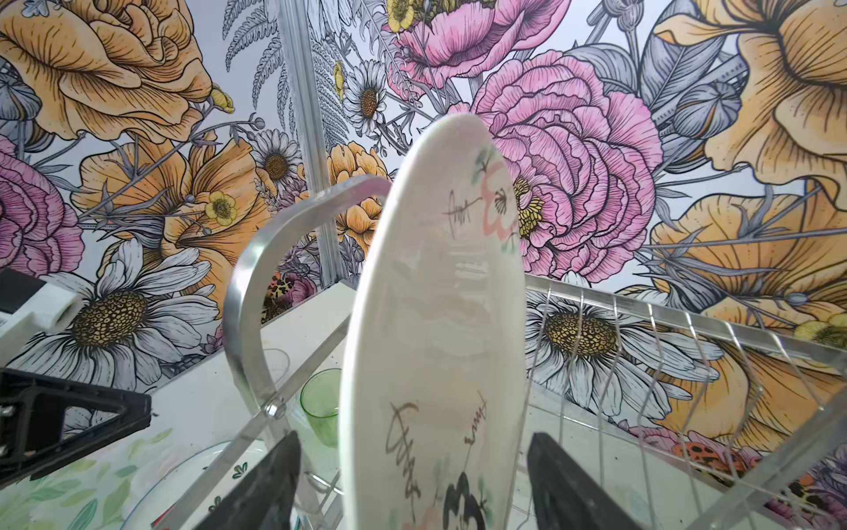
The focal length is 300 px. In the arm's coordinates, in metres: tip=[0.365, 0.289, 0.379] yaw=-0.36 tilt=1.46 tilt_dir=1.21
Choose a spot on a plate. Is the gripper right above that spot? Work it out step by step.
Plate: pixel (430, 409)
Spot straight below the gripper: (411, 455)
Gap right in the picture: about 0.007 m
Gap up in the picture: about 0.021 m
Picture right, in the arm's axes = (cos(yaw), sin(yaw)) = (cos(-0.36), sin(-0.36)) = (0.936, -0.352)
Picture up, in the arm's axes = (-sin(yaw), cos(yaw)) = (0.352, 0.936)
Move = gap right * picture right + gap up * picture up = 0.007 * (0.936, -0.352) + 0.021 * (0.352, 0.936) = (0.014, 0.017) m
New position = tip + move = (0.365, 0.289) + (0.014, 0.017) = (0.379, 0.306) m
Distance to move = sqrt(0.014^2 + 0.017^2) = 0.022 m
Lined up (within 0.02 m)? 0.022 >= 0.02, so no
